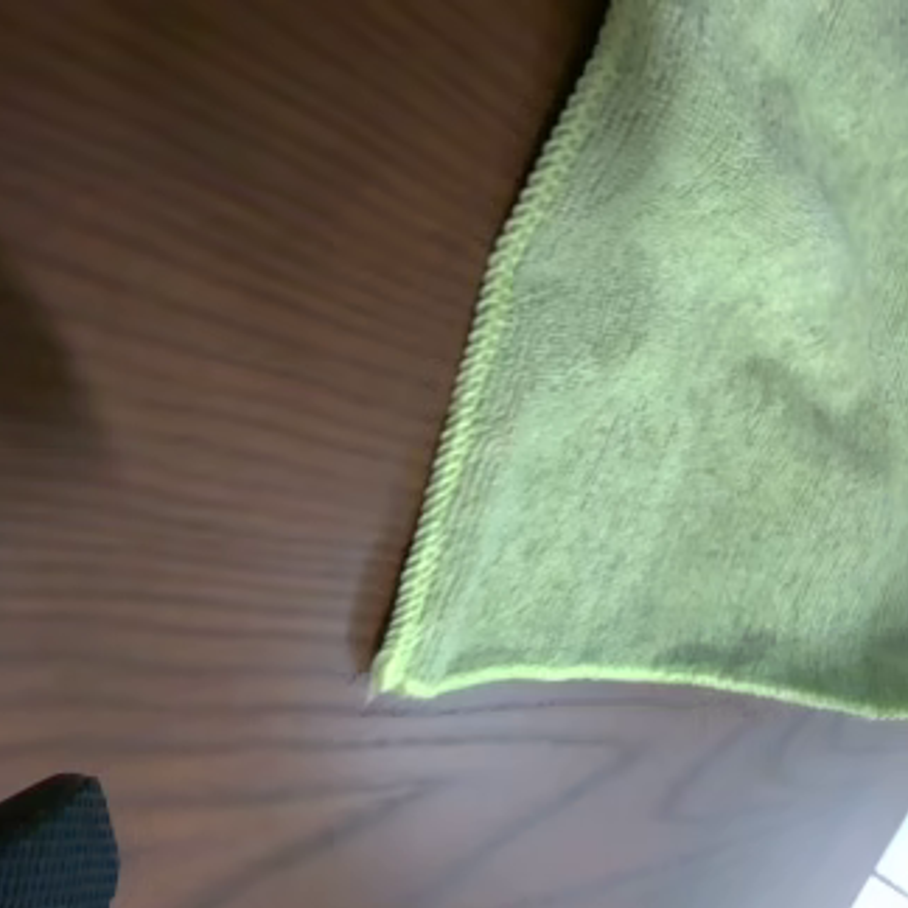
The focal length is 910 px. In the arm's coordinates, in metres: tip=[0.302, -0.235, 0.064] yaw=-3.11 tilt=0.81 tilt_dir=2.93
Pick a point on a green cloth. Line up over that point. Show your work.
Green cloth: at (777, 503)
Spot straight below the gripper: (156, 519)
Offset right in the picture ≈ 0.161 m
Offset up in the picture ≈ -0.067 m
Picture right, in the arm's axes = (cos(yaw), sin(yaw)) = (cos(-3.11), sin(-3.11)) = (-1.000, -0.032)
Picture up, in the arm's axes = (-sin(yaw), cos(yaw)) = (0.032, -1.000)
Move = offset right · picture right + offset up · picture up = 0.161 · (-1.000, -0.032) + (-0.067) · (0.032, -1.000) = (-0.163, 0.062) m
Target = tip + move = (0.302, -0.235) + (-0.163, 0.062) = (0.139, -0.173) m
Distance to move = √((-0.163)² + 0.062²) = 0.174 m
Lined up to begin with (within 0.02 m)? 0.174 ≥ 0.02, so no
